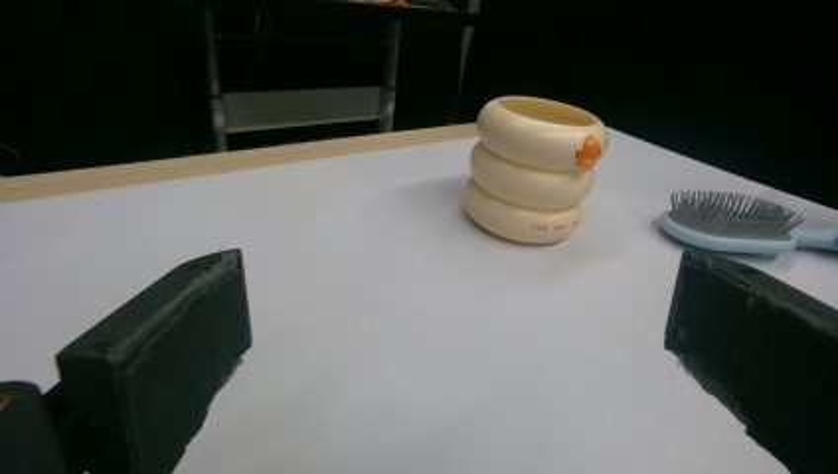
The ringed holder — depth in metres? 0.317 m.
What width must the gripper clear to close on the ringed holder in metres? 0.097 m.
